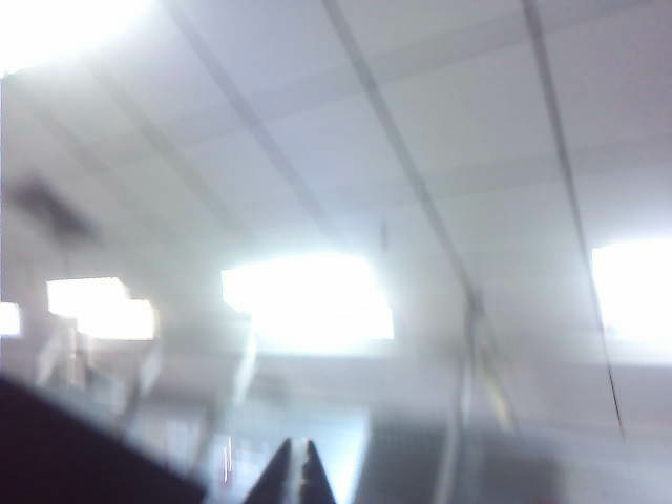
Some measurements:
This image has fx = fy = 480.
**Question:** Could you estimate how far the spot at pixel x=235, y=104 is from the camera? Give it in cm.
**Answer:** 162.3 cm.

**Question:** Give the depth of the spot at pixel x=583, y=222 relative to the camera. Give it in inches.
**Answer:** 61.0 in.

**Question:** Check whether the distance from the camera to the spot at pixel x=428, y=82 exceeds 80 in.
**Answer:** No.

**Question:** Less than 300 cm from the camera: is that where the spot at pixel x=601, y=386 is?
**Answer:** Yes.

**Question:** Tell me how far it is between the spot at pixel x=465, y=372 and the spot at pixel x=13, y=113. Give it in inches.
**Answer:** 88.5 in.

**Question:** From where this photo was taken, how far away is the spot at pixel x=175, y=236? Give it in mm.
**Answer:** 2259 mm.

